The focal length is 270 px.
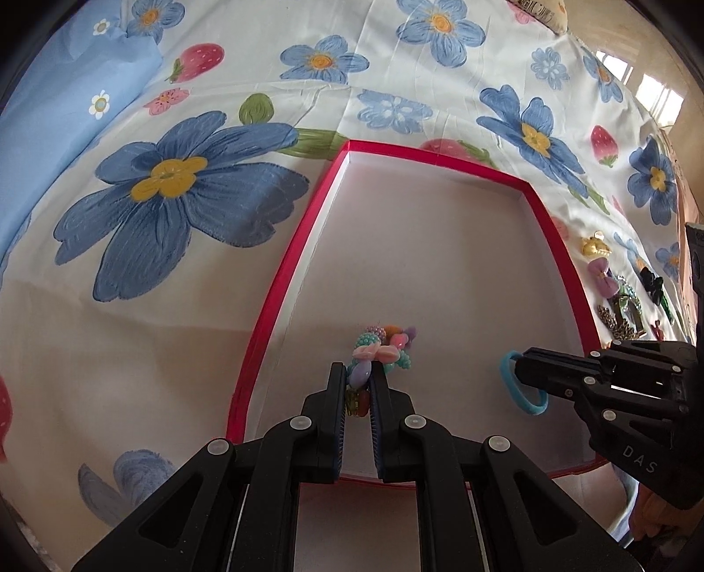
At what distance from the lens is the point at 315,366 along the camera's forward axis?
0.465 ft

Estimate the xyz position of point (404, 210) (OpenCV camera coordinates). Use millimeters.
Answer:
(41, -79, 225)

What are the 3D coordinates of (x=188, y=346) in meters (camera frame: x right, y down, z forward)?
(-0.096, 0.025, 0.132)

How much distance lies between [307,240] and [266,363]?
0.297 feet

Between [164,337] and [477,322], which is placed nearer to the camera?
[164,337]

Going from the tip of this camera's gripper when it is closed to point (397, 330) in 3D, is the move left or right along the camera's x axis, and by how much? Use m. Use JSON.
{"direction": "right", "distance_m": 0.022}

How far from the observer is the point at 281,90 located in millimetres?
293

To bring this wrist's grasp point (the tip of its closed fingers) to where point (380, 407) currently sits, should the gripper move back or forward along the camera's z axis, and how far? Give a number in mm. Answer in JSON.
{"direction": "back", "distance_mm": 43}

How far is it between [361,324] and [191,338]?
4.00 inches

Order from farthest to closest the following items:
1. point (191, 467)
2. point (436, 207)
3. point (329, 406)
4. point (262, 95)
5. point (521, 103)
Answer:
point (521, 103) → point (262, 95) → point (436, 207) → point (329, 406) → point (191, 467)

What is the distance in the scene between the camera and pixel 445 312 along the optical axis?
0.170 meters

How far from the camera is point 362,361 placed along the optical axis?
11.6 cm

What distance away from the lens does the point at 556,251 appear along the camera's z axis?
0.192 meters

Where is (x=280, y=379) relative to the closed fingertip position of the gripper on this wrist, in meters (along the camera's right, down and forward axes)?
(-0.039, 0.006, 0.003)

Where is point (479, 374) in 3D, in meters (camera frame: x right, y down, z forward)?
(0.074, 0.044, 0.147)

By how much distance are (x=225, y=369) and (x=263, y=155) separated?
208mm

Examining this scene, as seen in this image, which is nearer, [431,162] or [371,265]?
[371,265]

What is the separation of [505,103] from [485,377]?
1.767 ft

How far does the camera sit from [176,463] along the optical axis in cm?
8.6

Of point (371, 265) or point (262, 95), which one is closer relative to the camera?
point (371, 265)

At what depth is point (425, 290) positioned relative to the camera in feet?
0.588

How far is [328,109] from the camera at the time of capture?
29.9 centimetres

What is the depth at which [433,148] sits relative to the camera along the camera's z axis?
30.1 cm

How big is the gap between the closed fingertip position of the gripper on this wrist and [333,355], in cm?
2.2

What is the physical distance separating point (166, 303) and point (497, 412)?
0.212 meters

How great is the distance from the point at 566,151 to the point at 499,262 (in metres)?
0.491

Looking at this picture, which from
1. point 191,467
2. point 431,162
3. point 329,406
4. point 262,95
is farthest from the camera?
point 262,95
